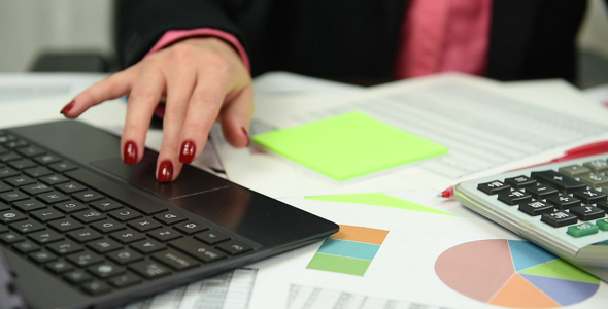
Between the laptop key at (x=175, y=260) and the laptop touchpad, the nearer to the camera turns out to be the laptop key.
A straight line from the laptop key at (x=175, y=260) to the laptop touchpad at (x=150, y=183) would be 8 centimetres long.
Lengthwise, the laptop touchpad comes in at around 7 centimetres.
